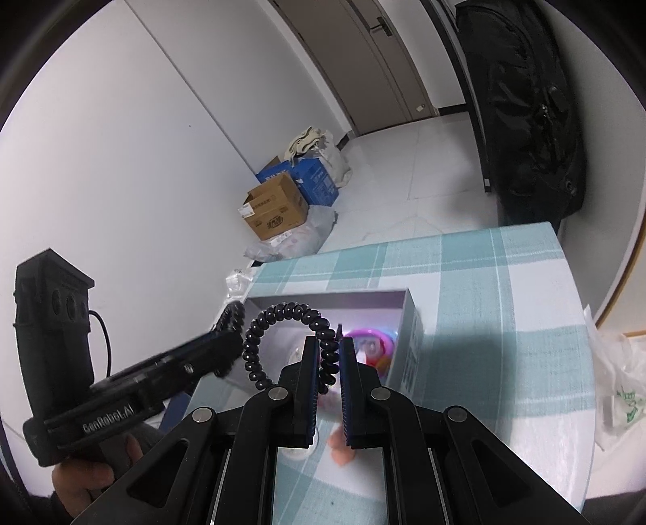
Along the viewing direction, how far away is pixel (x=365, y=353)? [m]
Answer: About 0.204 m.
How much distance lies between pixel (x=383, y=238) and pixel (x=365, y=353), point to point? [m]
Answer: About 0.864 m.
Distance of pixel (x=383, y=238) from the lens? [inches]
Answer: About 39.9 in.
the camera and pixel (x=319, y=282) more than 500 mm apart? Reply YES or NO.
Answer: NO.
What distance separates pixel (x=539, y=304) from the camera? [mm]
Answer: About 159 mm.
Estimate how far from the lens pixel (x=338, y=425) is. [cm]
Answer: About 18.6 cm.
